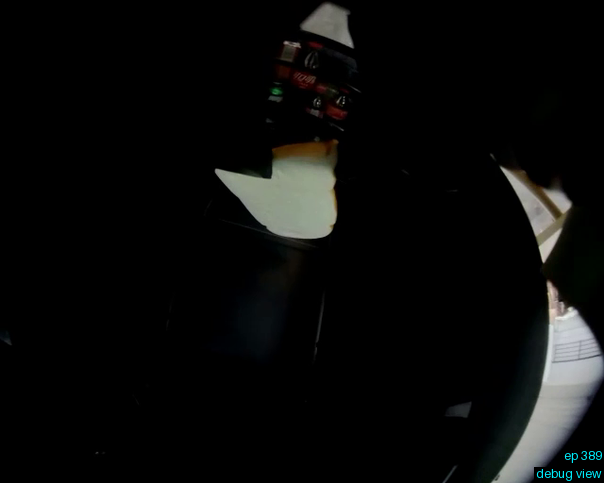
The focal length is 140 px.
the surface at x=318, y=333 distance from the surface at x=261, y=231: 0.235 metres
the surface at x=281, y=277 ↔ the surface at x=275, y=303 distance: 0.051 metres
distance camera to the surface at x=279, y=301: 0.254 metres
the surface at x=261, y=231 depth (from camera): 0.278 metres
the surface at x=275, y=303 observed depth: 0.250 metres
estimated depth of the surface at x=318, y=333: 0.255 metres
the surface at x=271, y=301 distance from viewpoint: 0.249 metres
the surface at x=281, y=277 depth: 0.268 metres
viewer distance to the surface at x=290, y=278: 0.273 metres
